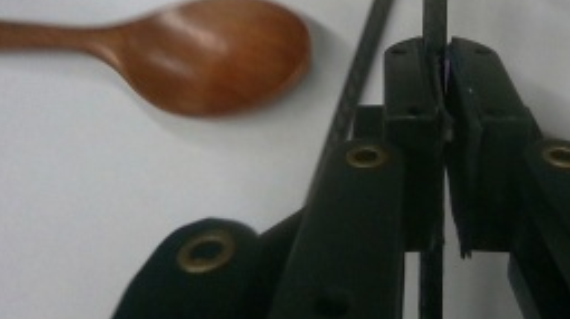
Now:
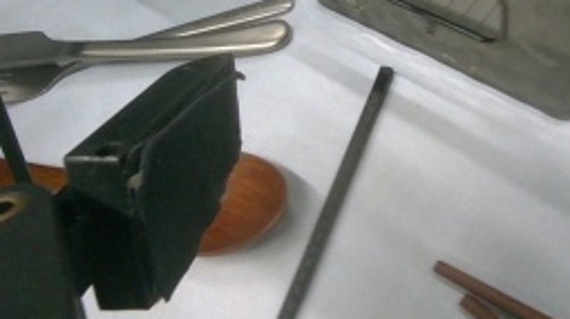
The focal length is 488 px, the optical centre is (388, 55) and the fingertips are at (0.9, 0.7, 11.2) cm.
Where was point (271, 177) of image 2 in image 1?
[286, 23]
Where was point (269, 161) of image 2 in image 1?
[280, 5]
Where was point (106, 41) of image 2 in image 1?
out of view
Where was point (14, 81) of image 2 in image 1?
out of view
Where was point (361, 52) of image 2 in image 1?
out of view
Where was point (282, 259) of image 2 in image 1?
[308, 117]
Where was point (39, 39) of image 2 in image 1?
out of view
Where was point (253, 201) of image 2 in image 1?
[266, 53]
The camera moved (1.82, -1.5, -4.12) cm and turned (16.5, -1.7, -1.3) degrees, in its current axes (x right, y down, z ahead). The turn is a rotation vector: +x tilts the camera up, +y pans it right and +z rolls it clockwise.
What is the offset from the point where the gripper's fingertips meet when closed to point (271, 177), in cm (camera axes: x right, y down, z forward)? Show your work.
In image 1: (286, 23)
Lens distortion: small
Corrected for the turn = (286, 23) rotated by (-16.5, 1.7, 1.3) degrees = (298, 163)
Parallax in x = 298 − 271 = 27 px
Pixels from centre = 298 − 388 = -90 px
Depth = (focal length × move right − pixels from centre × move ahead) ÷ parallax = (488 × 1.82 − (-90) × (-4.12)) ÷ 27 = (888.16 − 370.8) ÷ 27 = 517.36 ÷ 27 = 19.2 cm
Right of the camera = (x − centre x) × depth ÷ focal length = (271 − 388) × 19.2 ÷ 488 = -4.6 cm
Down from the camera = (y − centre y) × depth ÷ focal length = (177 − 55) × 19.2 ÷ 488 = 4.8 cm
From the fingertips = (right, down, depth) − fingertips = (-4.6, 4.8, 19.2) − (0.9, 0.7, 11.2) = (-5.5, 4.1, 8.0) cm
Would the fingertips close on that exact spot? no
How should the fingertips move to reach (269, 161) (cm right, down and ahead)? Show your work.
In image 1: (280, 5)
Lens distortion: small
Corrected for the turn = (280, 5) rotated by (-16.5, 1.7, 1.3) degrees = (294, 144)
Parallax in x = 294 − 269 = 25 px
Pixels from centre = 294 − 388 = -94 px
Depth = (focal length × move right − pixels from centre × move ahead) ÷ parallax = (488 × 1.82 − (-94) × (-4.12)) ÷ 25 = (888.16 − 387.28) ÷ 25 = 500.88 ÷ 25 = 20.0 cm
Right of the camera = (x − centre x) × depth ÷ focal length = (269 − 388) × 20.0 ÷ 488 = -4.9 cm
Down from the camera = (y − centre y) × depth ÷ focal length = (161 − 55) × 20.0 ÷ 488 = 4.3 cm
From the fingertips = (right, down, depth) − fingertips = (-4.9, 4.3, 20.0) − (0.9, 0.7, 11.2) = (-5.8, 3.6, 8.8) cm
Would the fingertips close on that exact spot? no
